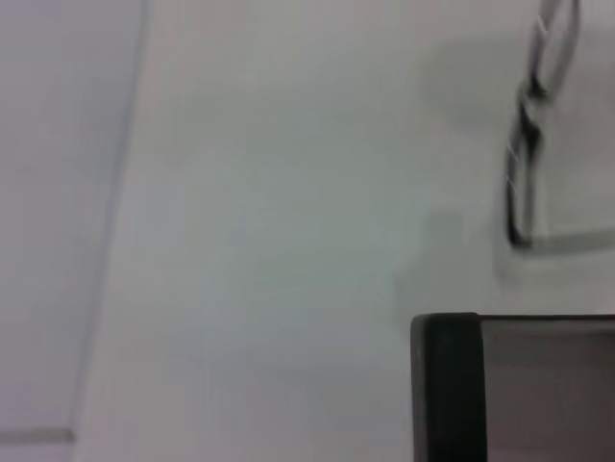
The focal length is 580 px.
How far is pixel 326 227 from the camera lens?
38.9cm

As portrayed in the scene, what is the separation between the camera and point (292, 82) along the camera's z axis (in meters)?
0.43

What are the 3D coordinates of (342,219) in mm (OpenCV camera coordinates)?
(27, -9, 383)

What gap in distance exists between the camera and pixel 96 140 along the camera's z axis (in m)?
0.48

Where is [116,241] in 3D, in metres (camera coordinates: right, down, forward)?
(-0.152, 0.006, 0.484)

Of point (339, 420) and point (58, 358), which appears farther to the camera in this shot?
point (58, 358)

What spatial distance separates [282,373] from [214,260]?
0.10 m

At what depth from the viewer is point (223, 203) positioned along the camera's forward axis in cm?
44.0

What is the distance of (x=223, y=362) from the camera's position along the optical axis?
0.40 m

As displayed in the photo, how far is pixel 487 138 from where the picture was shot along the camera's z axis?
344 mm

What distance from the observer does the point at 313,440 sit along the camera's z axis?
13.87 inches

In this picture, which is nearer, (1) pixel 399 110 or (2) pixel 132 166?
(1) pixel 399 110

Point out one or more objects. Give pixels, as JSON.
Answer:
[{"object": "case", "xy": [450, 384]}, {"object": "glasses", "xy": [527, 144]}]

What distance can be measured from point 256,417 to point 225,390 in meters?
0.03

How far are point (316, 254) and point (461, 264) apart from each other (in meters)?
0.10

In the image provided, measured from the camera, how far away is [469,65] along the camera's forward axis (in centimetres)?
36.2

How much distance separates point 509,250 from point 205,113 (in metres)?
0.27

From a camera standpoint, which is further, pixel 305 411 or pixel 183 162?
pixel 183 162
